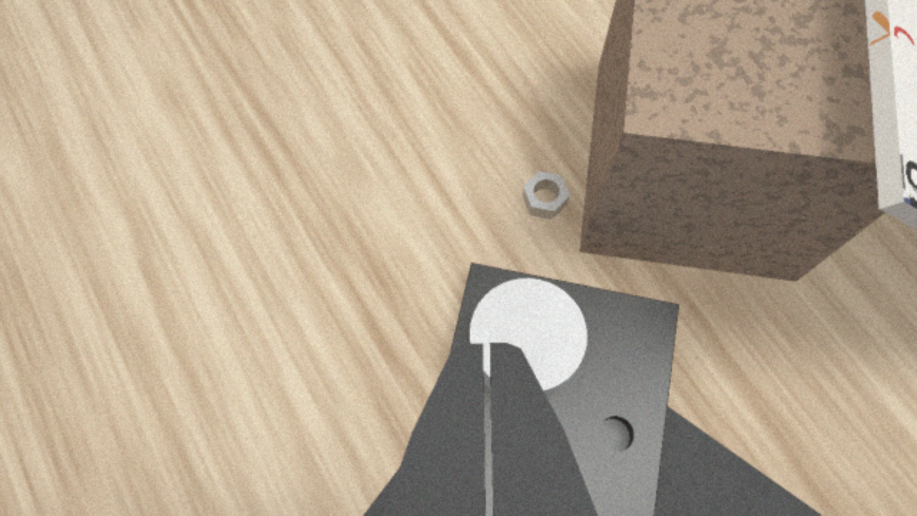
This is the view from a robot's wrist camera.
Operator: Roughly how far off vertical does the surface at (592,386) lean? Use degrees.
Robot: 90
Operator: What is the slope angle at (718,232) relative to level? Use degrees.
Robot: 90
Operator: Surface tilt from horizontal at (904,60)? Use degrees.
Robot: 31
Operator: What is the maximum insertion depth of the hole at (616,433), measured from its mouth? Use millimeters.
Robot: 8
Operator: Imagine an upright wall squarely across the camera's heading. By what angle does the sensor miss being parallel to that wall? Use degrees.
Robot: 69
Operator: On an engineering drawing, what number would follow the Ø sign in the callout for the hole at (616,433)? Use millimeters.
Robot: 12
